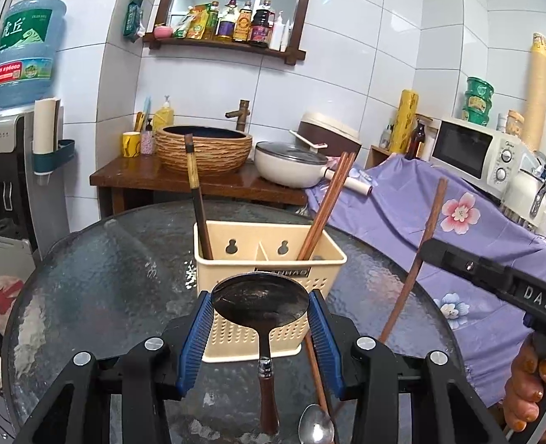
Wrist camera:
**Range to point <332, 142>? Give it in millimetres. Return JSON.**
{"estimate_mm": 1048}

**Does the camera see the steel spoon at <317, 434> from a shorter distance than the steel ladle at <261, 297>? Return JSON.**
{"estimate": false}

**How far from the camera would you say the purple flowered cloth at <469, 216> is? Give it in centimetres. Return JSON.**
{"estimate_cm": 68.3}

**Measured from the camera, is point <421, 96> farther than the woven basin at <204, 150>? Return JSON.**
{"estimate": true}

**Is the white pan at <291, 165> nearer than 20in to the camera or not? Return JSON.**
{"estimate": false}

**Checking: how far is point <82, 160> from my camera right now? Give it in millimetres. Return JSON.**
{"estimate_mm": 741}

